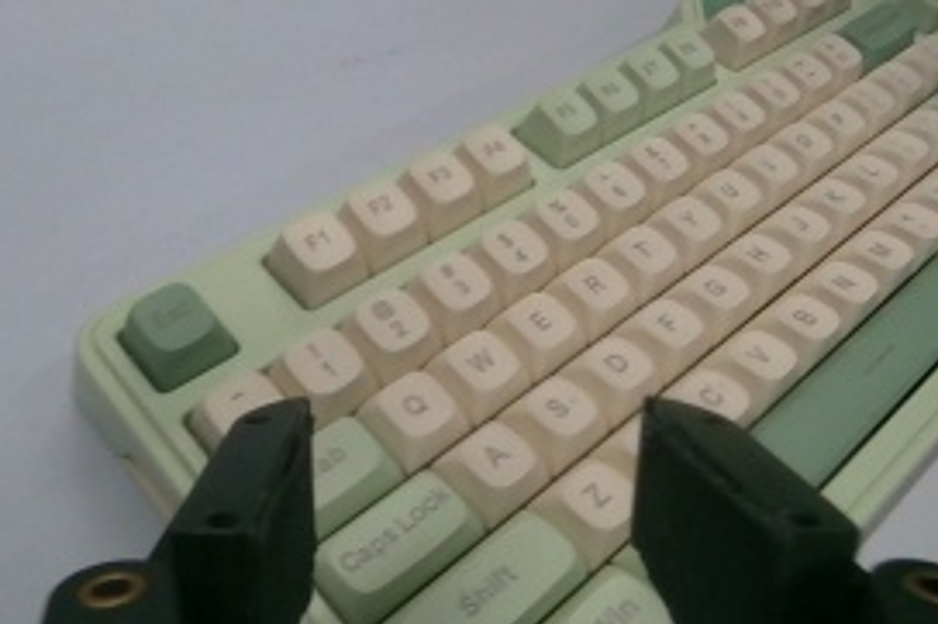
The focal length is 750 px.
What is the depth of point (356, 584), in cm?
13.2
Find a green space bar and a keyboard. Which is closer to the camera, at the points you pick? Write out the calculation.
Green space bar: at (829, 411), depth: about 16.3 cm
Keyboard: at (774, 229), depth: about 19.6 cm
Compare the depths: 16.3 < 19.6
Closer: green space bar
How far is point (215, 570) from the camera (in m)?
0.071
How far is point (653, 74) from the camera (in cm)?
22.1
